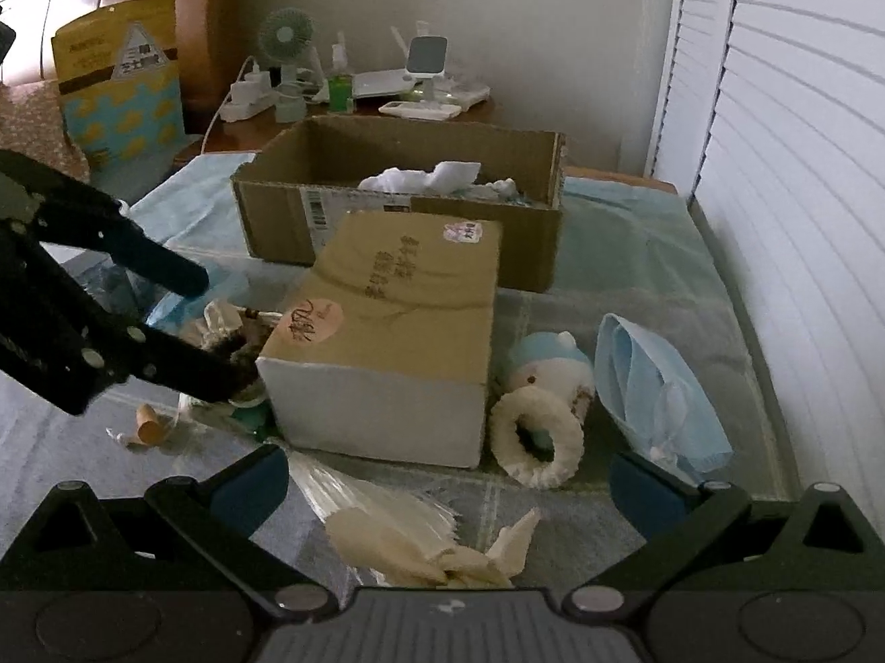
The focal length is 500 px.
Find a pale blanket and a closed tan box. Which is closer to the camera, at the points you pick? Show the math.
Pale blanket: at (637, 306), depth ≈ 31.3 cm
Closed tan box: at (395, 306), depth ≈ 21.8 cm
Depths: 21.8 < 31.3
Closer: closed tan box
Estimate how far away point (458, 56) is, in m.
0.908
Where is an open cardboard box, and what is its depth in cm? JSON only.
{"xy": [404, 144], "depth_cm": 40.9}
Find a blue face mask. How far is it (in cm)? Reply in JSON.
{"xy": [657, 394], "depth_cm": 20.5}
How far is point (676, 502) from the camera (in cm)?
9.9
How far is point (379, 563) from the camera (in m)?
0.155
